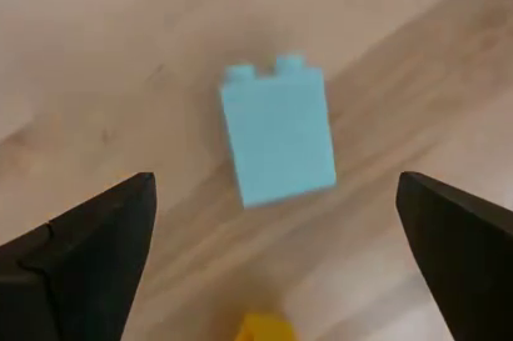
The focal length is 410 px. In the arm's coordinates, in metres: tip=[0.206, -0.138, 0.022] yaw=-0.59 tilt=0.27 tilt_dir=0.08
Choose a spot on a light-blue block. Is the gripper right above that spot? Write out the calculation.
Light-blue block: at (277, 136)
Where the gripper would land: (267, 172)
Gap right in the picture ≈ 0.003 m
Gap up in the picture ≈ 0.012 m
Picture right, in the arm's axes = (cos(yaw), sin(yaw)) = (cos(-0.59), sin(-0.59)) = (0.831, -0.556)
Picture up, in the arm's axes = (-sin(yaw), cos(yaw)) = (0.556, 0.831)
Move = gap right × picture right + gap up × picture up = 0.003 × (0.831, -0.556) + 0.012 × (0.556, 0.831) = (0.009, 0.008) m
New position = tip + move = (0.206, -0.138) + (0.009, 0.008) = (0.215, -0.130) m
Distance to move = √(0.009² + 0.008²) = 0.012 m
Lined up (within 0.02 m)? 0.012 < 0.02, so yes
